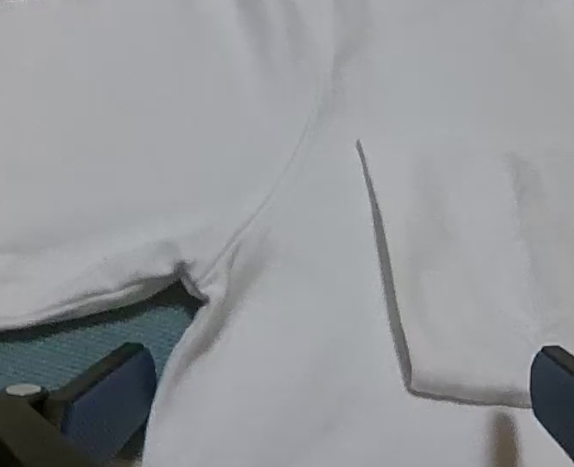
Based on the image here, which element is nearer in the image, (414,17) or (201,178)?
(201,178)

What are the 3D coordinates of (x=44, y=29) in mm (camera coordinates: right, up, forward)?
(-83, 67, 199)

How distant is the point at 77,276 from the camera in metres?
0.16

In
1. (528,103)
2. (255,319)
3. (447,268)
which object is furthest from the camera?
(528,103)

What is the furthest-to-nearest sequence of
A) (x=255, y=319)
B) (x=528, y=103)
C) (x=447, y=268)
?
(x=528, y=103) > (x=447, y=268) > (x=255, y=319)

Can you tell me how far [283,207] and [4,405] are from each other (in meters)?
0.11

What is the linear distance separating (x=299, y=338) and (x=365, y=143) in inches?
2.80

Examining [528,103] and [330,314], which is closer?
[330,314]

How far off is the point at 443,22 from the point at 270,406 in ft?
0.56

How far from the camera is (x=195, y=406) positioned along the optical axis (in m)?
0.15

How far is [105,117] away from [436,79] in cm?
11.9

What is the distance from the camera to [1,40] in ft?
0.63

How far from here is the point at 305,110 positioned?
0.679 ft

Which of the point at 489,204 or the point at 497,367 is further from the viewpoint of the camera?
the point at 489,204

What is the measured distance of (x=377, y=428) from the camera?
6.28 inches

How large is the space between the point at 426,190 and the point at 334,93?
4.6 centimetres

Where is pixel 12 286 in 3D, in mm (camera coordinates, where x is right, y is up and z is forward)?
(-70, -14, 153)

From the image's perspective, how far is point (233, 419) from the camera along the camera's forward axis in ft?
0.50

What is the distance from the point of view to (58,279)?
0.16 metres

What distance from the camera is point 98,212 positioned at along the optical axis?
169mm

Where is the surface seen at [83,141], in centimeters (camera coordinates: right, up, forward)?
(-5.9, 2.6, 18.0)

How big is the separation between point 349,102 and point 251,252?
68mm

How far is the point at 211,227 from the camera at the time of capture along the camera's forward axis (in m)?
0.17
